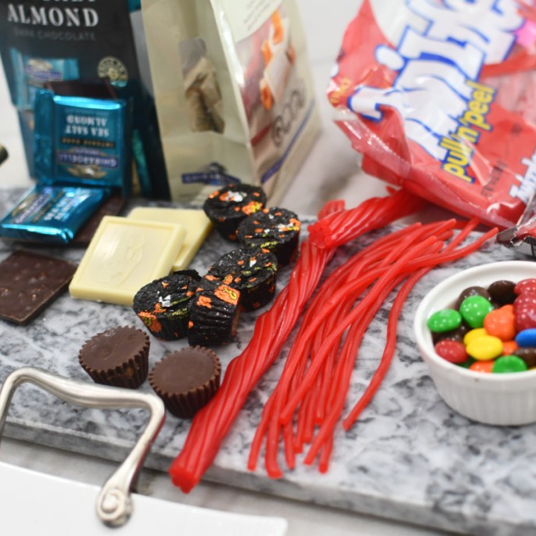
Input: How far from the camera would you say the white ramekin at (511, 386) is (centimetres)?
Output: 52.4 cm
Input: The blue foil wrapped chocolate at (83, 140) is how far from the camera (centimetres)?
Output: 71.9 cm
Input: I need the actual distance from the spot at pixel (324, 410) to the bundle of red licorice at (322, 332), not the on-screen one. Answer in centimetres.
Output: 5.1 cm
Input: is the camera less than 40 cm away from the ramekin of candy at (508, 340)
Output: no
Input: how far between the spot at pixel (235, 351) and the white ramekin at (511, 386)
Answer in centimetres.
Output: 14.4 cm
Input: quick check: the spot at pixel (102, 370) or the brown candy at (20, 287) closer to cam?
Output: the spot at pixel (102, 370)
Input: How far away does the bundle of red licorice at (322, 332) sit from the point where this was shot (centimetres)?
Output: 60.4 cm
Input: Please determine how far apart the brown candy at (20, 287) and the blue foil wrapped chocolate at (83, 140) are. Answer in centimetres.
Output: 10.1 cm
